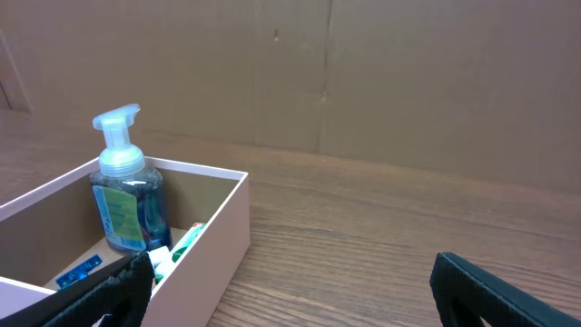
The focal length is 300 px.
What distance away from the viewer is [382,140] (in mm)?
587

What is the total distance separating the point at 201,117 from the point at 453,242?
55.0cm

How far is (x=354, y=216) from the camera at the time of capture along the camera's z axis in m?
0.440

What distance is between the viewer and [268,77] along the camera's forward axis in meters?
0.595

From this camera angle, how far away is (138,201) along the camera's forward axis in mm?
308

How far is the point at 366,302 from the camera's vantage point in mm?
304

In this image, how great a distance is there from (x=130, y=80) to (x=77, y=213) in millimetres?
452

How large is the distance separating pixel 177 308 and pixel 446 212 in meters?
0.412

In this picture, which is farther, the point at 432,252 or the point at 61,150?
the point at 61,150

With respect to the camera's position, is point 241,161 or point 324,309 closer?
point 324,309

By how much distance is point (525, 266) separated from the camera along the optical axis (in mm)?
360

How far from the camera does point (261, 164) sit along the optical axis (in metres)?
0.583

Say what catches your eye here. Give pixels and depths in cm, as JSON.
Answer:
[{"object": "container", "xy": [213, 245], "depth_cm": 25.9}, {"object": "brown cardboard wall", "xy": [363, 73], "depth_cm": 54.4}]

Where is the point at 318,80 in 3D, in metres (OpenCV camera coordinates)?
(0.059, -0.159, 0.571)

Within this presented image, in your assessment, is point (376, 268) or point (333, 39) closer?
point (376, 268)

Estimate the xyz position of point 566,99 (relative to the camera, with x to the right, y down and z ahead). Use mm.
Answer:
(453, -102, 476)

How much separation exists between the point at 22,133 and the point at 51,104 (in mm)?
138

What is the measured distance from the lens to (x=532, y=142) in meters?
0.515
